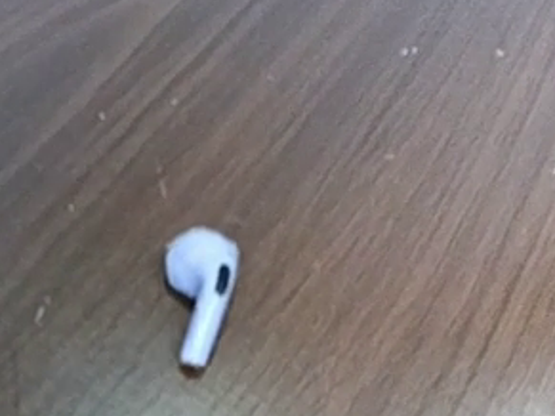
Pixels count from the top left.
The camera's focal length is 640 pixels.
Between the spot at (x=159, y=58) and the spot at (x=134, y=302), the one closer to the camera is the spot at (x=134, y=302).
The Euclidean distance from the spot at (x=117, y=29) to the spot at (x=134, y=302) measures 110 mm.
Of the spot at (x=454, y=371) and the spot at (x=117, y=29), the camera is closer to the spot at (x=454, y=371).
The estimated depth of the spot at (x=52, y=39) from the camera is 209 mm.
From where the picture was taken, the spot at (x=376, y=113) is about 206 mm away.
